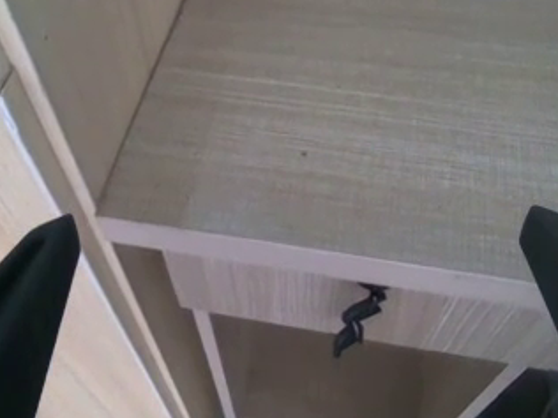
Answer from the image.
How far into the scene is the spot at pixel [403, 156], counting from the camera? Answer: 355 millimeters
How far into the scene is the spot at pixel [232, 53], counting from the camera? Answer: 404 millimeters
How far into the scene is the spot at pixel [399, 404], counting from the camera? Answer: 810 millimeters
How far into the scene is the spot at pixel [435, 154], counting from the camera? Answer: 357 millimeters
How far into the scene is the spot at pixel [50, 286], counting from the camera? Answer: 108 millimeters
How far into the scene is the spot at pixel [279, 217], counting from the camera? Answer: 329 millimeters
